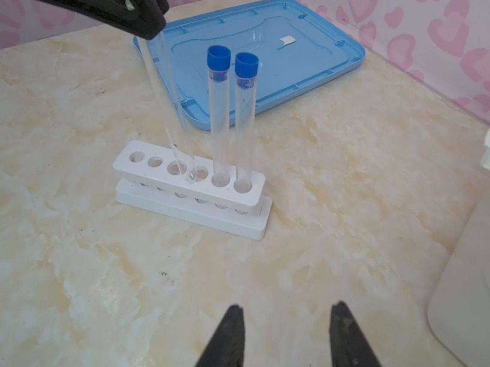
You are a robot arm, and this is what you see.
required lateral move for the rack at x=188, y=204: left
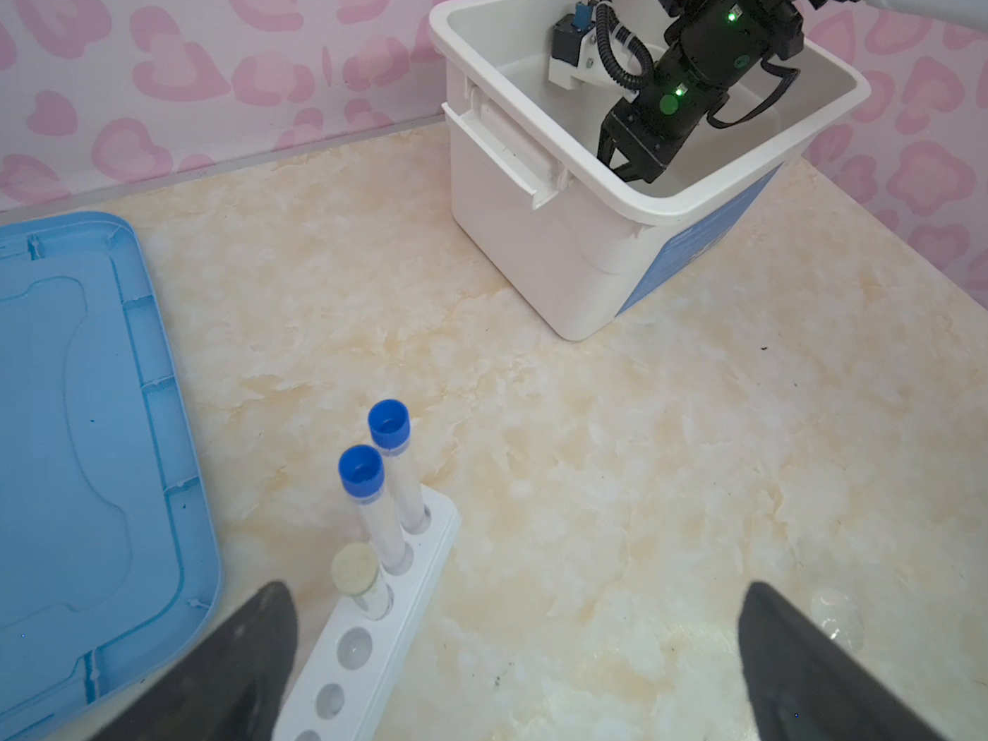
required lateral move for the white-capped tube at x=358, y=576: left
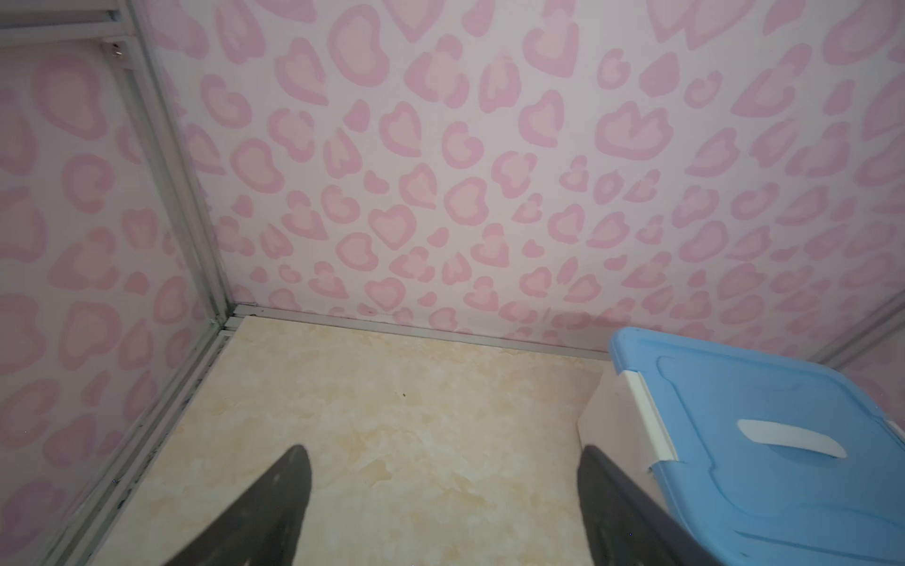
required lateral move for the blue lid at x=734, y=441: right
